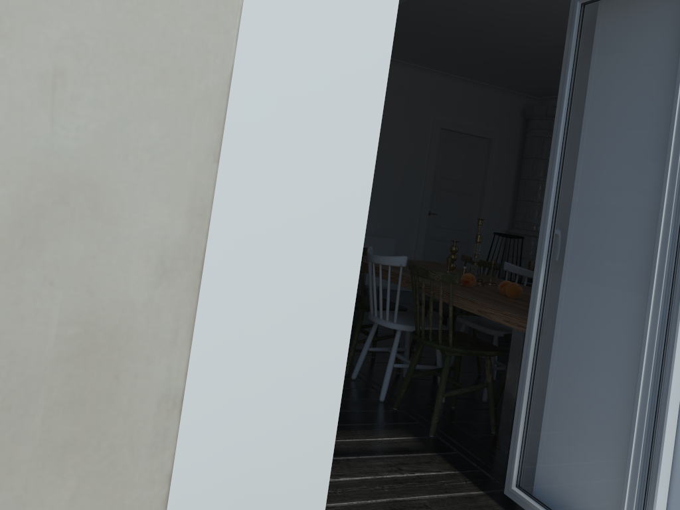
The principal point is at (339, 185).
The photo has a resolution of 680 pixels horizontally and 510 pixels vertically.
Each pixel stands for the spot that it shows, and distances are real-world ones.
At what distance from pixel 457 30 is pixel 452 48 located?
28.3 inches

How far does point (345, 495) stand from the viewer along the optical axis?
86.7 inches

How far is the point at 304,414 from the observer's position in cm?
115

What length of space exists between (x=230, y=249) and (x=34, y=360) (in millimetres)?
356

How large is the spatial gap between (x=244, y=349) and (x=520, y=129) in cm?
846

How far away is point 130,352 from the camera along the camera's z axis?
923 mm

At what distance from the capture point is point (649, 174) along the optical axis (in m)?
15.7

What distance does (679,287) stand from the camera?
1800 mm

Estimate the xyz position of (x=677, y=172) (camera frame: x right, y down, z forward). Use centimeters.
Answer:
(106, -4, 183)

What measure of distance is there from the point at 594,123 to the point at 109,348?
651 inches

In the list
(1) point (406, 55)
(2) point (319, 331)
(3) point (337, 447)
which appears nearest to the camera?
(2) point (319, 331)

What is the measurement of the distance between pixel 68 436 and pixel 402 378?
3209mm

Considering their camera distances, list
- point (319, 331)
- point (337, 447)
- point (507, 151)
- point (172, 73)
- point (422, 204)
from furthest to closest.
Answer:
point (507, 151)
point (422, 204)
point (337, 447)
point (319, 331)
point (172, 73)

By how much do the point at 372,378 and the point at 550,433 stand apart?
12.3m

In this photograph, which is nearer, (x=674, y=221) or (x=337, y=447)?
(x=674, y=221)

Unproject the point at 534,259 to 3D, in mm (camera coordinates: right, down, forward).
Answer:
(2766, 1060, 8299)

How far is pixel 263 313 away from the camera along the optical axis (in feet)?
3.63

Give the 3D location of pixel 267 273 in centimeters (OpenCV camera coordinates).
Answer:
(-14, 17, 111)

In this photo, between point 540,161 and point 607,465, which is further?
point 607,465

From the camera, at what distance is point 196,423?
106cm

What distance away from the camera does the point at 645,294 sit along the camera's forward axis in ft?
50.0

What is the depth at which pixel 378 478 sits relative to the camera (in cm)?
238

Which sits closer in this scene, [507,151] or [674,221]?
[674,221]
